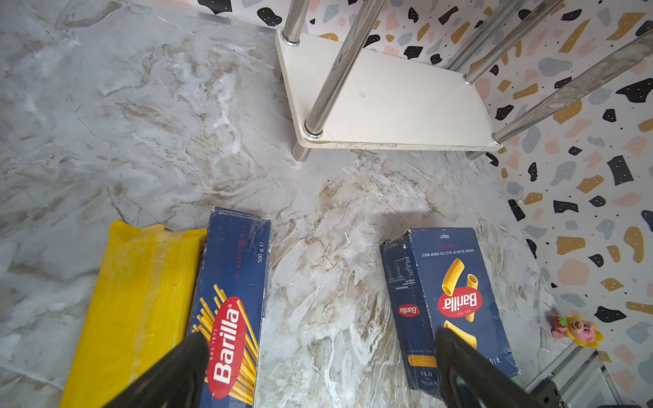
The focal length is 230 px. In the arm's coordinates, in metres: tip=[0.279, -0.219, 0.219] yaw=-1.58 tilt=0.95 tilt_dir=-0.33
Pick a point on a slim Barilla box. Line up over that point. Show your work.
Slim Barilla box: at (233, 282)
Where the gripper would land: (257, 330)
Error right in the picture ≈ -0.030 m
Error up in the picture ≈ 0.043 m
Picture right, in the arm's axes = (cos(yaw), sin(yaw)) = (cos(-1.58), sin(-1.58)) = (-0.009, -1.000)
Picture up, in the arm's axes = (-sin(yaw), cos(yaw)) = (1.000, -0.009)
Move = error right × picture right + error up × picture up = -0.030 × (-0.009, -1.000) + 0.043 × (1.000, -0.009) = (0.043, 0.030) m
Target = tip + move = (0.279, -0.219) + (0.043, 0.030) = (0.322, -0.189) m
Distance to move = √(0.043² + 0.030²) = 0.052 m
Lined up to begin with (within 0.02 m)? 0.052 ≥ 0.02, so no
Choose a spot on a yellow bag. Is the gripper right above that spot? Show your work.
Yellow bag: at (141, 293)
Where the gripper would land: (257, 330)
Error right in the picture ≈ -0.111 m
Error up in the picture ≈ 0.031 m
Picture right, in the arm's axes = (cos(yaw), sin(yaw)) = (cos(-1.58), sin(-1.58)) = (-0.009, -1.000)
Picture up, in the arm's axes = (-sin(yaw), cos(yaw)) = (1.000, -0.009)
Move = error right × picture right + error up × picture up = -0.111 × (-0.009, -1.000) + 0.031 × (1.000, -0.009) = (0.032, 0.111) m
Target = tip + move = (0.279, -0.219) + (0.032, 0.111) = (0.311, -0.108) m
Distance to move = √(0.032² + 0.111²) = 0.116 m
Lined up (within 0.02 m)? 0.116 ≥ 0.02, so no
